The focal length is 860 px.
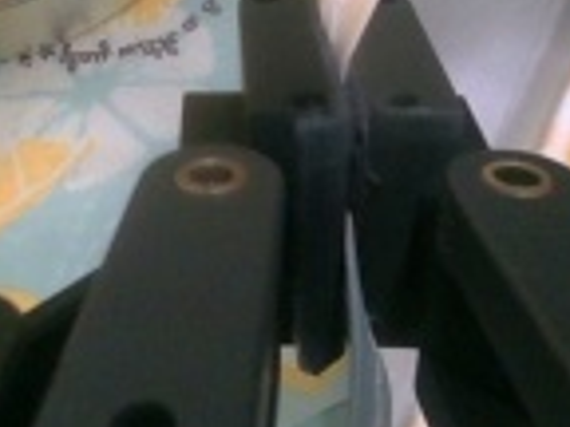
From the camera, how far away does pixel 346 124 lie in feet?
0.294

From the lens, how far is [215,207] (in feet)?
0.252

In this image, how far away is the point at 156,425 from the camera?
0.057m

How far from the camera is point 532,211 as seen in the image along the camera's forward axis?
3.07 inches

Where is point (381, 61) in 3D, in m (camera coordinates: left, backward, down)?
(-0.011, -0.101, -0.018)

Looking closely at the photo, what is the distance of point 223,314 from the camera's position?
2.56 inches

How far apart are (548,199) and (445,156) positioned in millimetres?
15

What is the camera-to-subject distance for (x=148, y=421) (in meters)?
0.057

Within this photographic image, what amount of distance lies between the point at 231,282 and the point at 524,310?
0.023 meters

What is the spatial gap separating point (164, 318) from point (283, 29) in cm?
5.2

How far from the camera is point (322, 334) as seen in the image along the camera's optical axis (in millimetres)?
98

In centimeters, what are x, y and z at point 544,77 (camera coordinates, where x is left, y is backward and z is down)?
(-5.7, -18.8, -3.0)

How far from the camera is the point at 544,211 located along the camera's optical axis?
7.8 cm

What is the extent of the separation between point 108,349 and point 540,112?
148 millimetres

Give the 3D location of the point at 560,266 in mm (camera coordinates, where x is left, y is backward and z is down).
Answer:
(-22, -71, 4)

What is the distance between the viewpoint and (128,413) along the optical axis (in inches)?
2.23

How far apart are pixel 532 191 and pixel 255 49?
38mm
